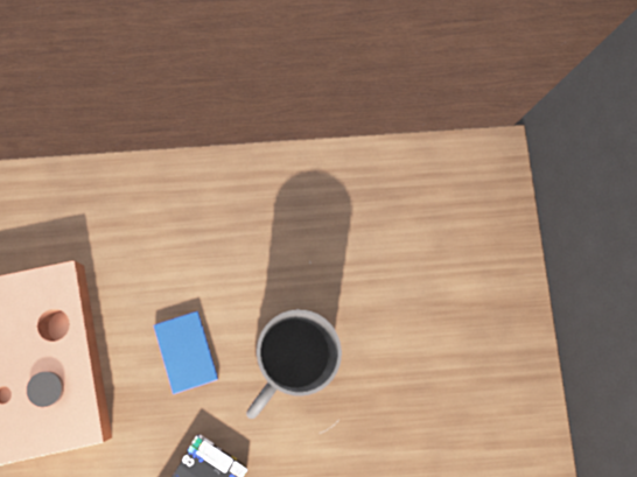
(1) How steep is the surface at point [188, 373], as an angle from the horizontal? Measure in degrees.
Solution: 0
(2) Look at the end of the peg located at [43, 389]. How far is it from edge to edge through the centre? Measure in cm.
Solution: 3.3
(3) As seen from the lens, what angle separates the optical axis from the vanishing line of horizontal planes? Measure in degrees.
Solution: 78
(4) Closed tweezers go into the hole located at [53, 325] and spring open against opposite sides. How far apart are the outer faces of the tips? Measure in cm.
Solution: 3.2
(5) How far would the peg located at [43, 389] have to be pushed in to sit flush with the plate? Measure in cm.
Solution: 0.9
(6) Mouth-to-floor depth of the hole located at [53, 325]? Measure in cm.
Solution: 3.2
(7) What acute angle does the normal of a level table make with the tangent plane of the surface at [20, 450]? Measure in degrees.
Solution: 90
